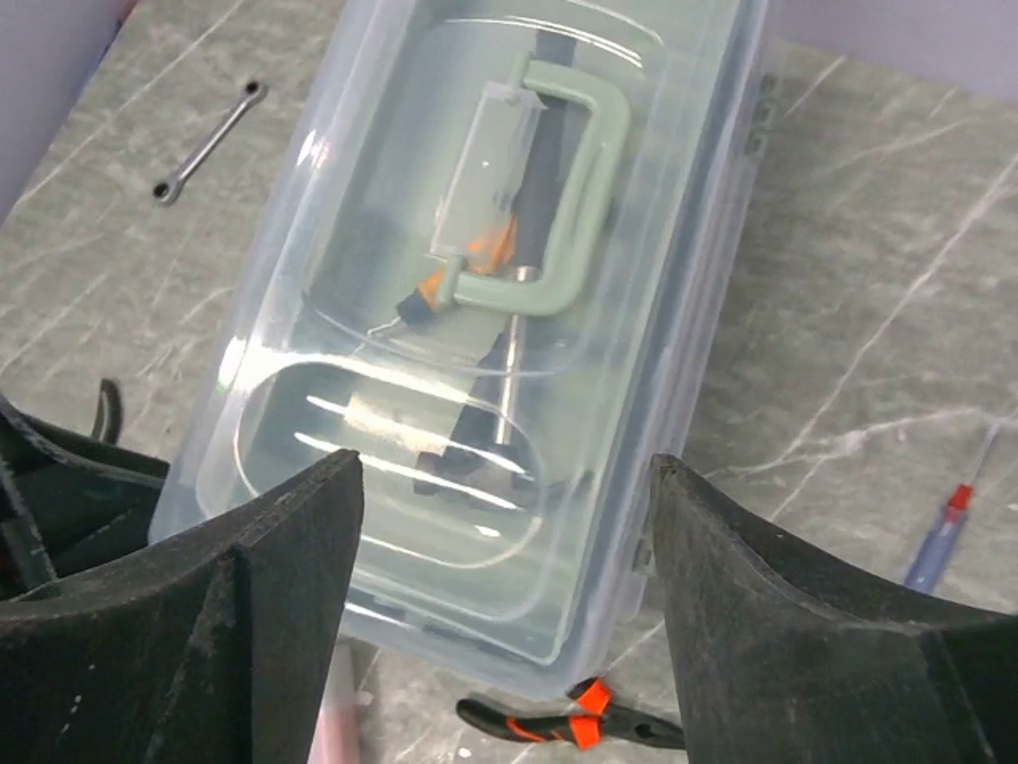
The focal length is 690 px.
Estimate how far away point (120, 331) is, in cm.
58.0
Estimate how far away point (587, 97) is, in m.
0.309
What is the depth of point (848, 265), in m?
0.483
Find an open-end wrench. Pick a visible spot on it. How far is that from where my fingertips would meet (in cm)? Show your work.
Where the fingertips would meet: pixel (502, 466), depth ≈ 14.9 cm
Open-end wrench: pixel (167, 187), depth ≈ 60.0 cm
Forward = object depth - fingertip depth = 60.0 - 14.9 = 45.1 cm
Right of the fingertips ≈ -31.1 cm
Down from the fingertips ≈ -18.6 cm
Distance = √(forward² + right² + down²) = √(45.1² + (-31.1)² + (-18.6)²) = 57.9 cm
